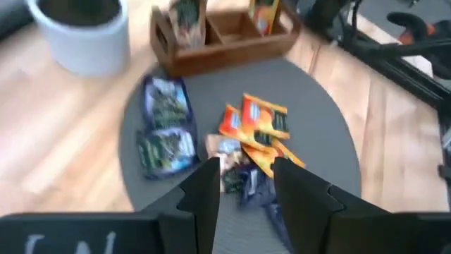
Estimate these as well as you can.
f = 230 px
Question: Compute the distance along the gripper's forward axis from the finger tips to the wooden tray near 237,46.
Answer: about 266 millimetres

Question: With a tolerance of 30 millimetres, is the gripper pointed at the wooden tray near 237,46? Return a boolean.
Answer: false

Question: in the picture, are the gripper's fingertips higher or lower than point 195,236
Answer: higher

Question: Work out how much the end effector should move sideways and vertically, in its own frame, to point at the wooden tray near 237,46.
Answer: 3 millimetres to the right, 55 millimetres up

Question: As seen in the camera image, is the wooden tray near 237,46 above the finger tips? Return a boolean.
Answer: true

